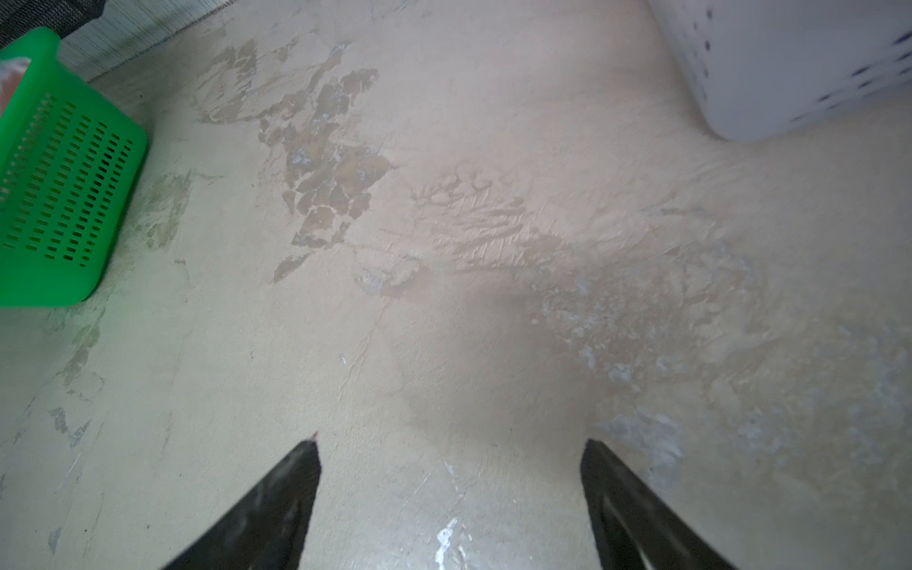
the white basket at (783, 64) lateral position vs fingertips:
Right 9.8 centimetres.
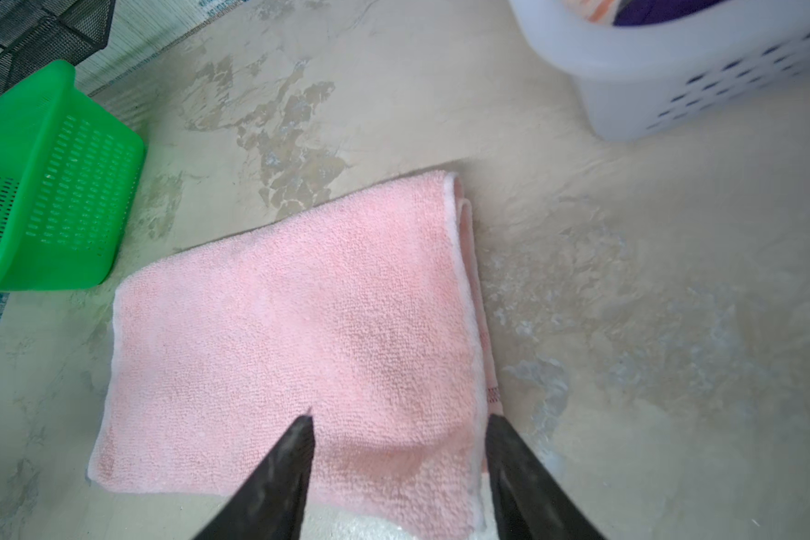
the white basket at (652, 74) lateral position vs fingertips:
Right 6.8 centimetres.
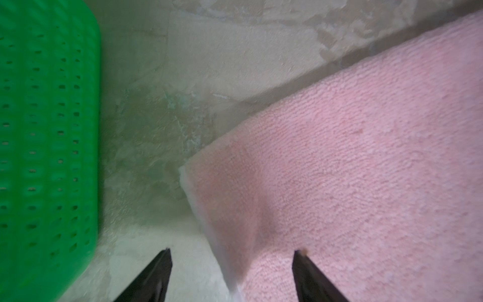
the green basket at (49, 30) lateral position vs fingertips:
Left 10.1 centimetres.
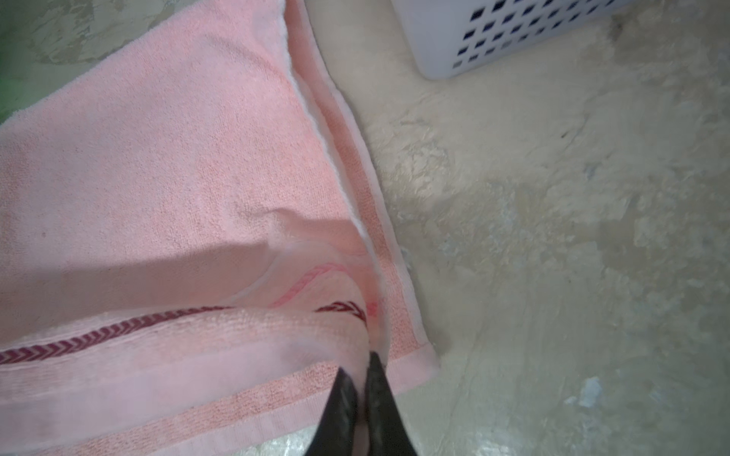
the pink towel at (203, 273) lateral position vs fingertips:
Left 11.3 centimetres.
